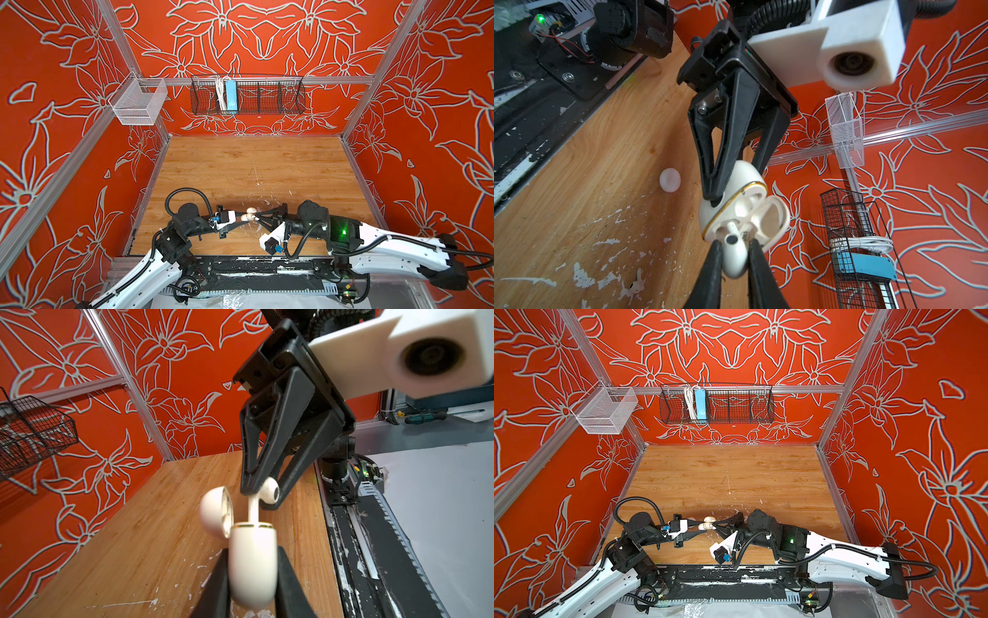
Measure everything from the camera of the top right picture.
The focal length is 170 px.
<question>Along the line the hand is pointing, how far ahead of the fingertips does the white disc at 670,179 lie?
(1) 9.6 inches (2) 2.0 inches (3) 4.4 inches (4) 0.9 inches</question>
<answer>1</answer>
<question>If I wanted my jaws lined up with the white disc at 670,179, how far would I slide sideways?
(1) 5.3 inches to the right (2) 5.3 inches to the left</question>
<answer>2</answer>
